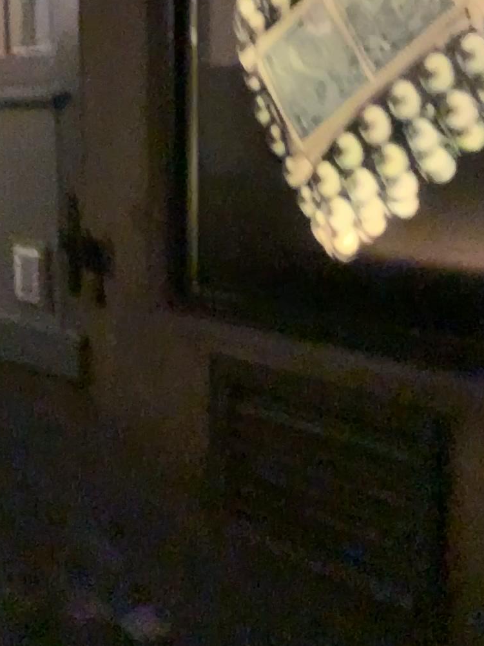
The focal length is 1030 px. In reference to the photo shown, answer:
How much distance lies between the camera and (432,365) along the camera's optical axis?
2096 mm

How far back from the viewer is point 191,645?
2.20m

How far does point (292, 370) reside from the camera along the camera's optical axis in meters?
2.28

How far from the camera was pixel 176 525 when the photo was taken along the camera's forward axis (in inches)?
102

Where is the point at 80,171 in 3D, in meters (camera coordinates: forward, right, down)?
(2.89, -0.46, -0.43)

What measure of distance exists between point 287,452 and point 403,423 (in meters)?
0.33

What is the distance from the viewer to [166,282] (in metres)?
2.64

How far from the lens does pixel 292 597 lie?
2302mm

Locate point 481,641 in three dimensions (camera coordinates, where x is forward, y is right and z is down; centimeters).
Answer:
(201, 44, 58)

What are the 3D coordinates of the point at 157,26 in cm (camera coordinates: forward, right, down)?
(255, -21, -75)

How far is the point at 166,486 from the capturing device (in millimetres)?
2663

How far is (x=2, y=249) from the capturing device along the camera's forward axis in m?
3.23

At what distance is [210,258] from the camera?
2.64 meters
